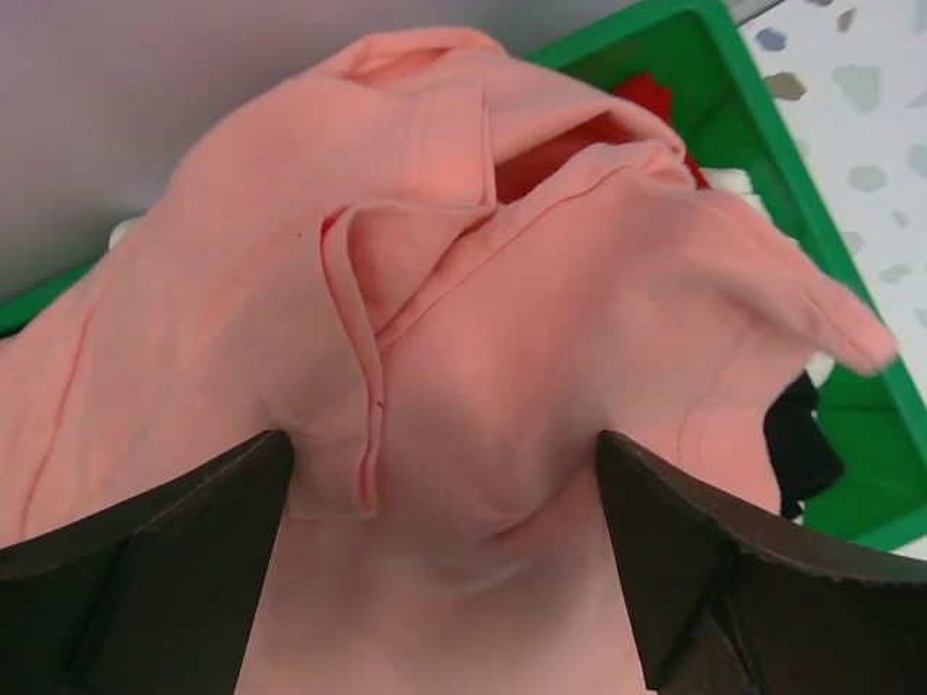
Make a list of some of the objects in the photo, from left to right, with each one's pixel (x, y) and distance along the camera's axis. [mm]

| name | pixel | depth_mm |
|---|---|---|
| red cloth | [642, 90] | 270 |
| green plastic bin | [724, 112] | 248 |
| black cloth | [804, 464] | 173 |

